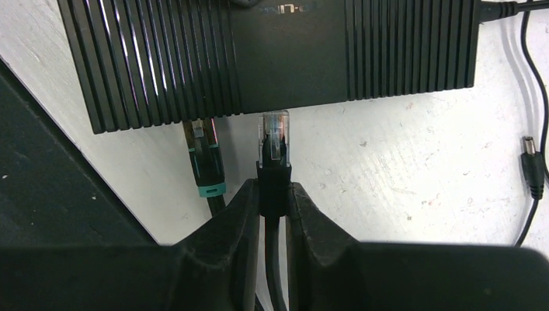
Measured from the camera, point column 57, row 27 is 4.9 in away.
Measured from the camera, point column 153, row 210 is 6.0 in away.
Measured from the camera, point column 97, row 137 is 5.5 in away.
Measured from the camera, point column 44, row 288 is 1.2 in away.
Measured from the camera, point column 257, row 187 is 5.1 in away.
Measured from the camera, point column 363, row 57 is 4.6 in away.
